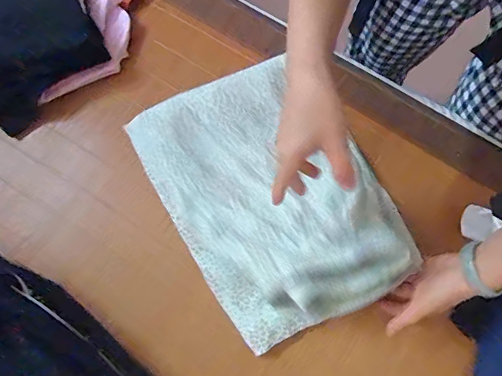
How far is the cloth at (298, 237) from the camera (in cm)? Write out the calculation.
Opposite edges: (209, 81), (340, 316)
Actual span: about 33.4 cm
Span in pixels = sqrt((340 - 209)^2 + (316 - 81)^2) = 269 px
Focal length: about 410 px
Distance from the camera = focal length * actual span / span in pixels = 410 * 33.4 / 269 = 50.9 cm
